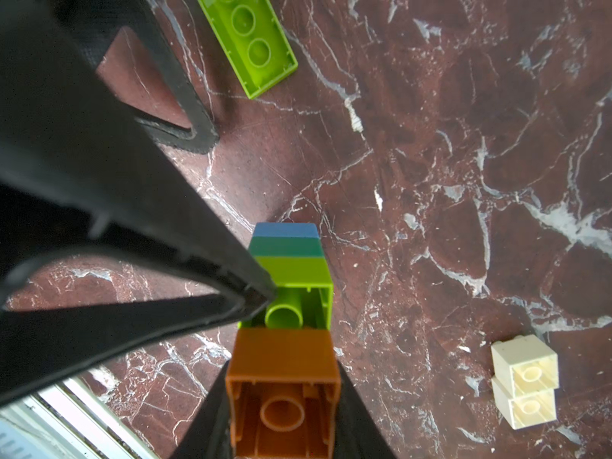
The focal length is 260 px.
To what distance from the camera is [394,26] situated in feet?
0.490

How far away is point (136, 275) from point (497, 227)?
0.265 meters

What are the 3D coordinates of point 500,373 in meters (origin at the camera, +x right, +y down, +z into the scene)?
(0.151, 0.106, 0.221)

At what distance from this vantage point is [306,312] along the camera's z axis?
97mm

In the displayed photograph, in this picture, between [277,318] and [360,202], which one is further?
[360,202]

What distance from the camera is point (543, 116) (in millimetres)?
171

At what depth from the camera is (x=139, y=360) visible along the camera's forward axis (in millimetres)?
213

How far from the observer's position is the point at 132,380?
8.65 inches

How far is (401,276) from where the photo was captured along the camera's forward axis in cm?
20.2

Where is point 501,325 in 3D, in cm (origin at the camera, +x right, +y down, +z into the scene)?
(15.3, 7.0, 22.1)

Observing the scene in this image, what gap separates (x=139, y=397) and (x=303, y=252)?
23.9 centimetres

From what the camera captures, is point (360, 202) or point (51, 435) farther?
point (51, 435)

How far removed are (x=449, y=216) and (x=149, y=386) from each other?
0.923 ft

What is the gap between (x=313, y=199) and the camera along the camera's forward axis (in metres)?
0.178

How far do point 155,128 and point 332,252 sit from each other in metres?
0.134

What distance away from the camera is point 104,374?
21.6 centimetres

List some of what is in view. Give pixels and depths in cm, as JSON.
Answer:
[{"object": "orange brick", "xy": [283, 365], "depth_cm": 7.4}]

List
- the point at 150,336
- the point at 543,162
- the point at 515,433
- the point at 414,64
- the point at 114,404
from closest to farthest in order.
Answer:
1. the point at 150,336
2. the point at 414,64
3. the point at 543,162
4. the point at 114,404
5. the point at 515,433
